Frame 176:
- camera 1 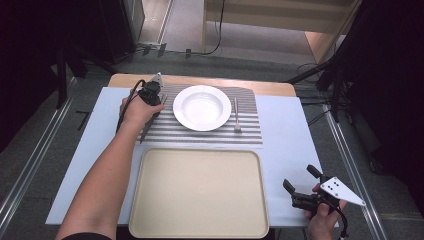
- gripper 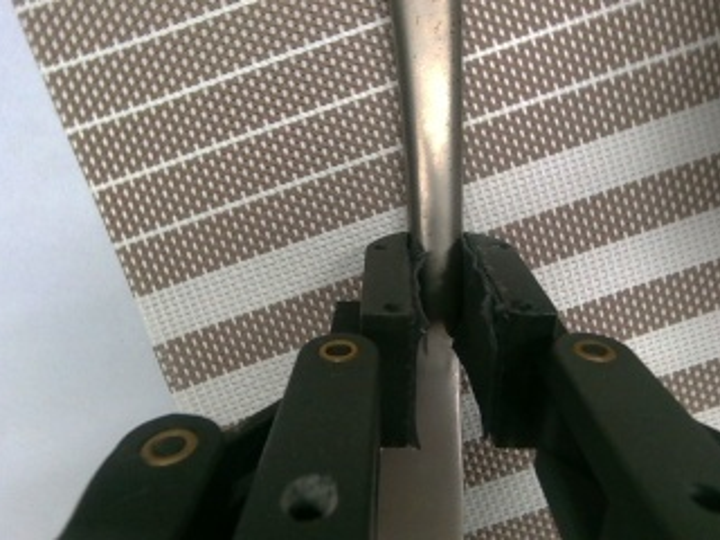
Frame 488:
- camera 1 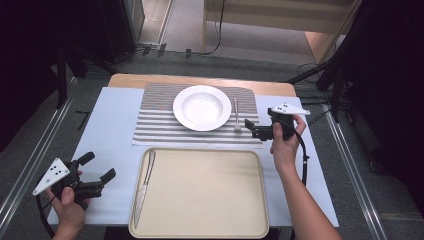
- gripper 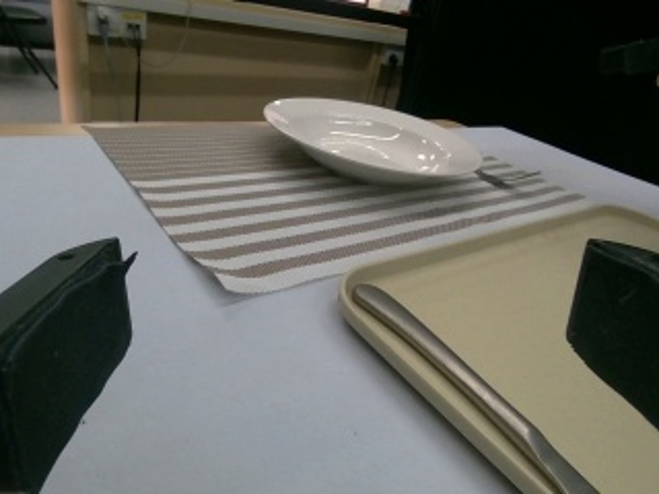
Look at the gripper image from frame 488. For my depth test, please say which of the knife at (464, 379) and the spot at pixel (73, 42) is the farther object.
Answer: the spot at pixel (73, 42)
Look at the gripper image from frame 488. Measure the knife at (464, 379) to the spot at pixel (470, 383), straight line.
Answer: 3 mm
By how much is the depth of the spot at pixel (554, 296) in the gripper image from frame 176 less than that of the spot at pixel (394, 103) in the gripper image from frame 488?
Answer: 2060 mm
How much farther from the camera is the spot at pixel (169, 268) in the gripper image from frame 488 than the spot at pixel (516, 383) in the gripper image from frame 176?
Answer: 162 mm
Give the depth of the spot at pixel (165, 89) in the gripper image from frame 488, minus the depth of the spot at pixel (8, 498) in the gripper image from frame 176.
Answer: 1387 mm
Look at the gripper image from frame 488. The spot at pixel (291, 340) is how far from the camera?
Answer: 211 mm
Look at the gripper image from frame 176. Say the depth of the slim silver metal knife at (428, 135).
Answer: 90 mm
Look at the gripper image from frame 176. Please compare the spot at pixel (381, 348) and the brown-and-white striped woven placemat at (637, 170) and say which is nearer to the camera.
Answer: the spot at pixel (381, 348)
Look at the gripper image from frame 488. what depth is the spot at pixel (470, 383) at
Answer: 199 mm
